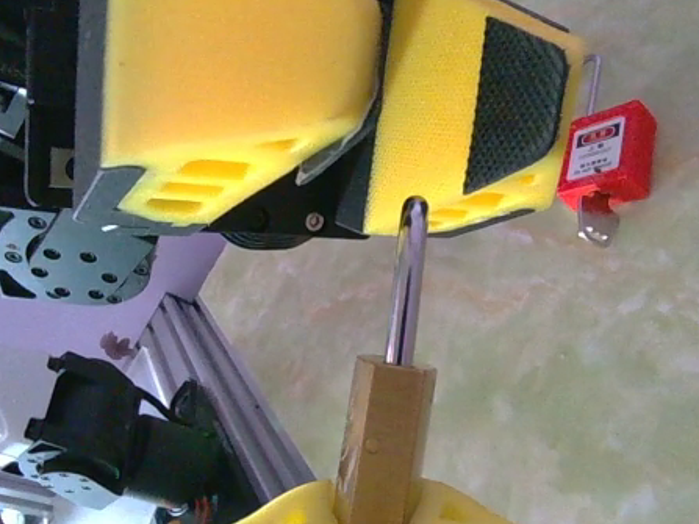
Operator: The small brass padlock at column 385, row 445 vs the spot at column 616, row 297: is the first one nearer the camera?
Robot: yes
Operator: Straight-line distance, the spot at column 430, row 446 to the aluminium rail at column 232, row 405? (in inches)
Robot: 9.5 in
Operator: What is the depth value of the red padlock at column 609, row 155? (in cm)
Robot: Looks like 28.7 cm.
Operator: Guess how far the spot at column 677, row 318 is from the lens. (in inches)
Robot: Its depth is about 9.7 in.
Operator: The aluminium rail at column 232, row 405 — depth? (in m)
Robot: The aluminium rail at column 232, row 405 sits about 0.514 m away.
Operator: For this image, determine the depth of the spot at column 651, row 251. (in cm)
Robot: Somewhere near 27.0 cm.
